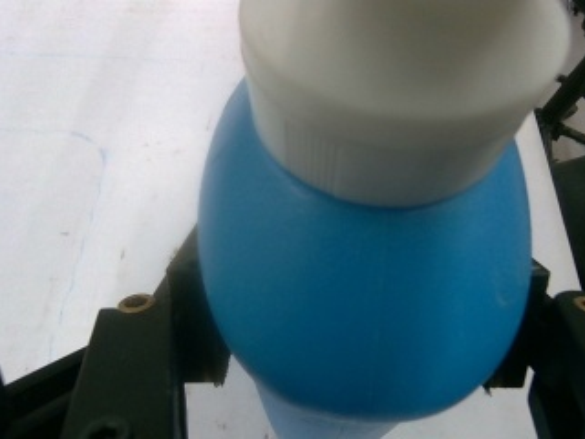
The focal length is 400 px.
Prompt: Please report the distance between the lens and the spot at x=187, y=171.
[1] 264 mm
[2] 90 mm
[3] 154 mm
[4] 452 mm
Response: 1

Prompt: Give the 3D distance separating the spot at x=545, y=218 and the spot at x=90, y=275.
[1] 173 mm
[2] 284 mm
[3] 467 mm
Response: 2

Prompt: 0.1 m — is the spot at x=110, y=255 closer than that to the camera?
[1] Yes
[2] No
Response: 2

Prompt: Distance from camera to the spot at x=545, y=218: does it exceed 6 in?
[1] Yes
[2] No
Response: 1

